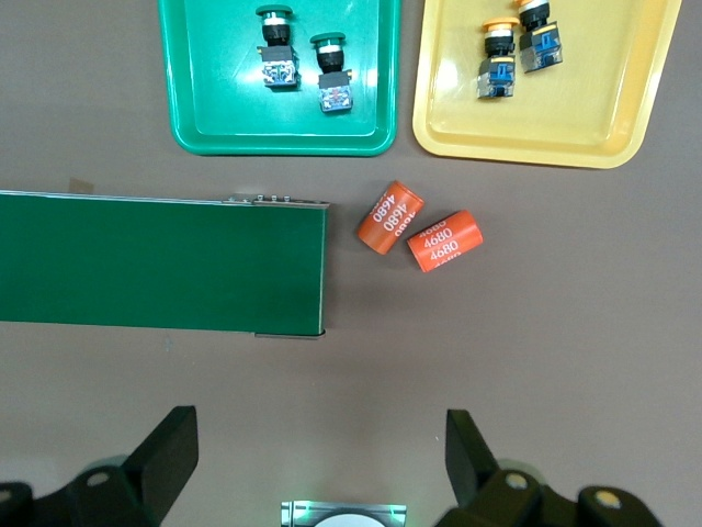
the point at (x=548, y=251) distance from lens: 0.54m
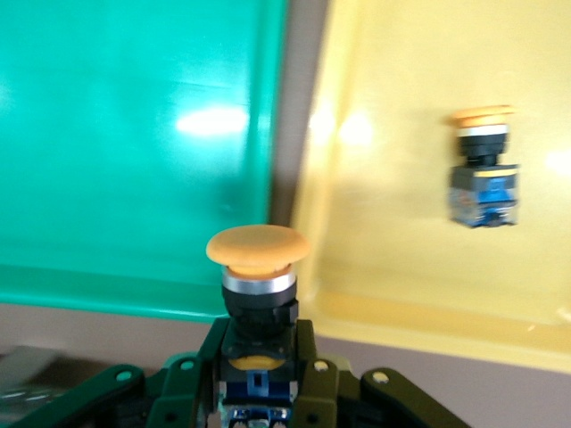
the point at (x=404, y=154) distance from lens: 0.25m
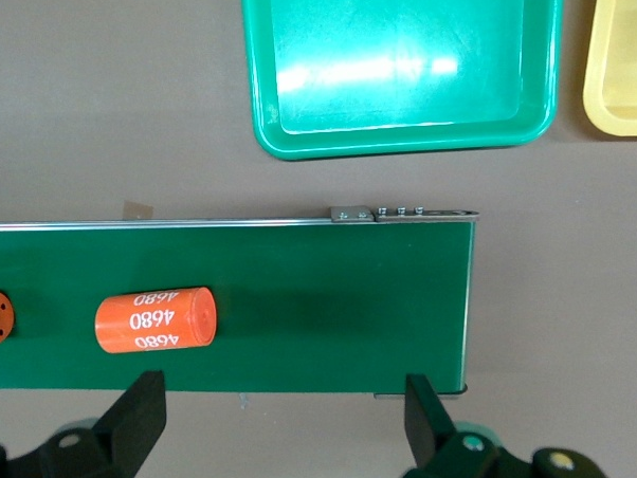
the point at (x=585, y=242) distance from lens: 0.38m
